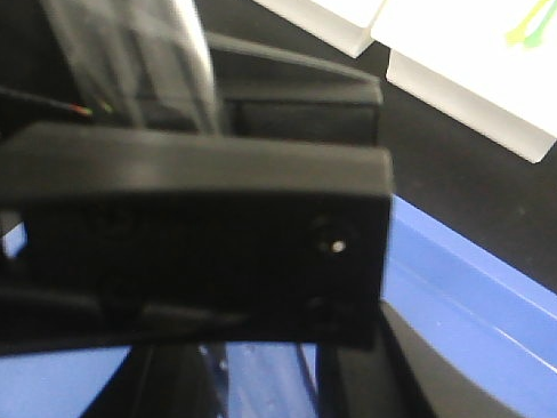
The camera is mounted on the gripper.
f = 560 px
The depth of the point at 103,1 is 7.7 centimetres.
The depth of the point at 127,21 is 7.9 centimetres.
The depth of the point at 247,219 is 6.3 centimetres.
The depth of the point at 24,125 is 10.3 centimetres.
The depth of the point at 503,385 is 33.8 centimetres.
